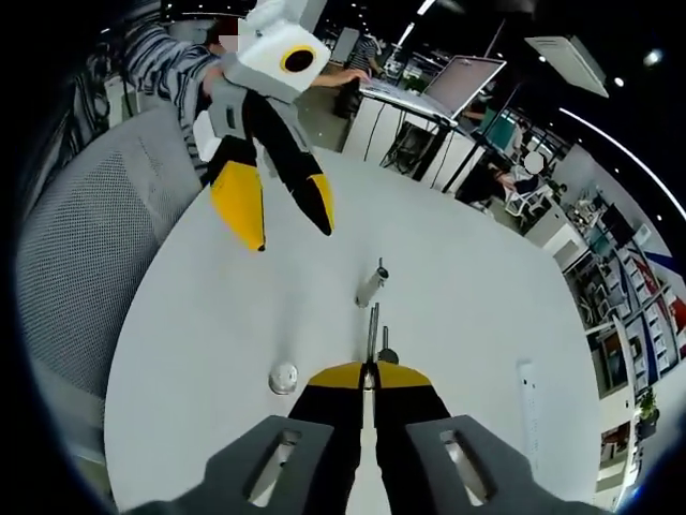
So how far is pixel column 195, row 408 from pixel column 388, row 231? I need it in millimeters. Return JSON.
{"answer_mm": 359}
So how far is pixel column 207, row 430 from pixel column 230, row 174? I need it in millimeters. Return JSON.
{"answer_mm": 208}
So how far is pixel column 193, row 278 from pixel column 543, row 262? I need it in millimeters. Return JSON.
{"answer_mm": 955}
